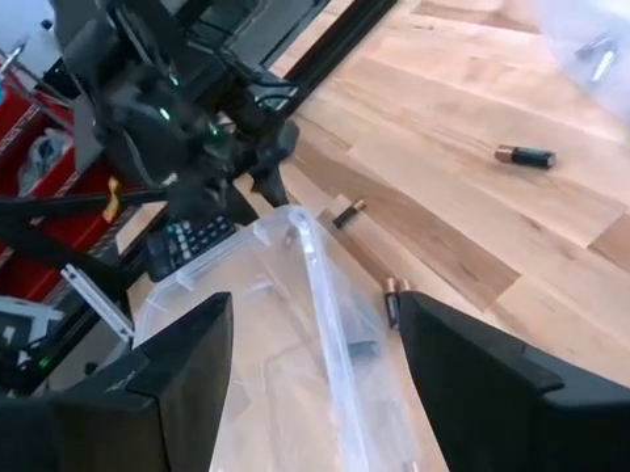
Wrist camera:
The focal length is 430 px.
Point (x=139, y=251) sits 71.5 cm from the camera.
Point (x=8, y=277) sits 196.9 cm from the camera.
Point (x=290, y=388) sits 41.8 cm from the camera.
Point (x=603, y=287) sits 31.5 cm from the camera.
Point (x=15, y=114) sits 183.4 cm from the camera.
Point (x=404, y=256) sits 42.3 cm from the camera.
